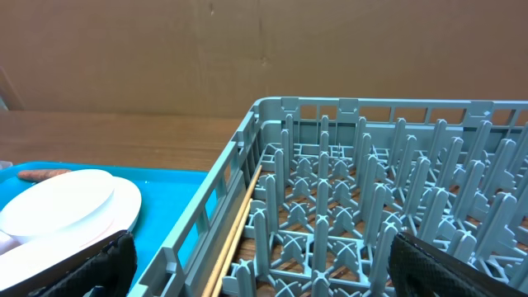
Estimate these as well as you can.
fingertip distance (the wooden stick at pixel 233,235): 0.214 m
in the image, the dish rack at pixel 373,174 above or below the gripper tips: above
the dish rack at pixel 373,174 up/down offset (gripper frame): 0.081 m down
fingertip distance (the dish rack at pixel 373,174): 0.240 m
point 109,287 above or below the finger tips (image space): below
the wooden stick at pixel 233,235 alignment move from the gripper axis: 0.032 m left, 0.141 m down
